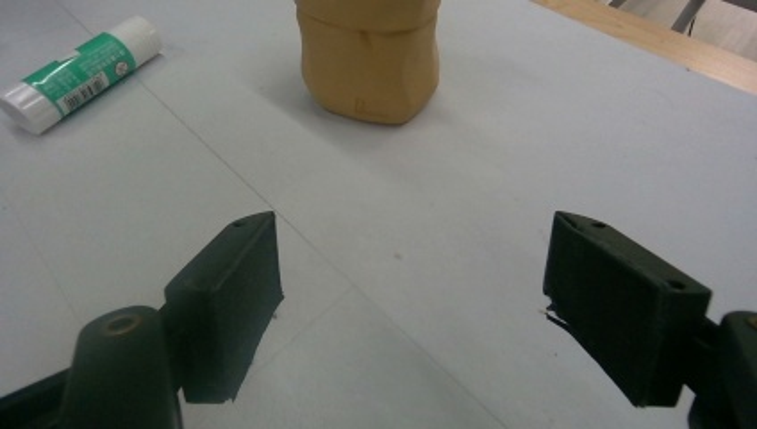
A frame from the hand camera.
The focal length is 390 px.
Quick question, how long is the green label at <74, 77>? approx. 2.1 in
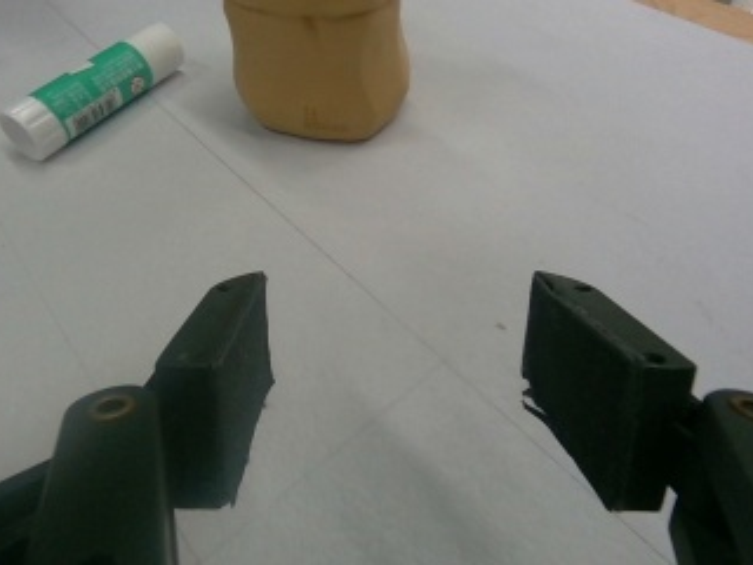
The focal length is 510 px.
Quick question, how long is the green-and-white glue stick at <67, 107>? approx. 3.8 in
